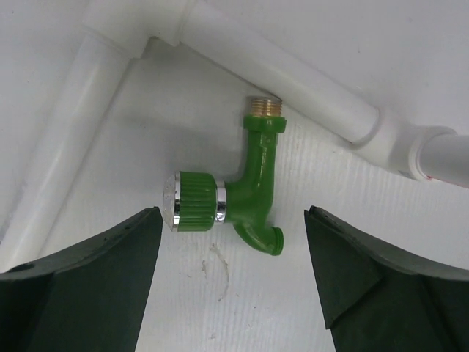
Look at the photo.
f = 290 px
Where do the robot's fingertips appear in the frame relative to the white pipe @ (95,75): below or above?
below

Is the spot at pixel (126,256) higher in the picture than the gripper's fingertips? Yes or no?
no

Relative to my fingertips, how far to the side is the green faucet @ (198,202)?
0.021 m left

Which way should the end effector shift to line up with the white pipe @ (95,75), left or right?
left

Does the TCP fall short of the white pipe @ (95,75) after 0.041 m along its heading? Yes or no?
yes

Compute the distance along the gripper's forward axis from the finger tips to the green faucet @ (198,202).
0.018 m

